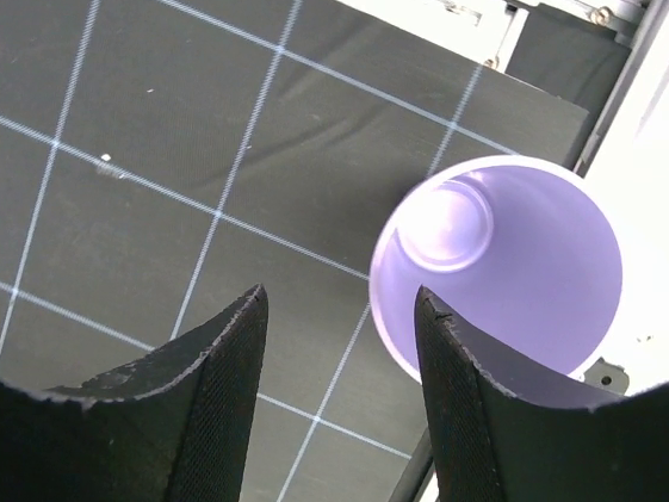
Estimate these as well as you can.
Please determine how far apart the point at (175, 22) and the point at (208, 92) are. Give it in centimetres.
4.3 cm
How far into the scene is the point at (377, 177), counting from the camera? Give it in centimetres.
27.8 cm
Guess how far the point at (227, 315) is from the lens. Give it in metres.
0.121 m
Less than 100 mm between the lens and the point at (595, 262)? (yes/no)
No
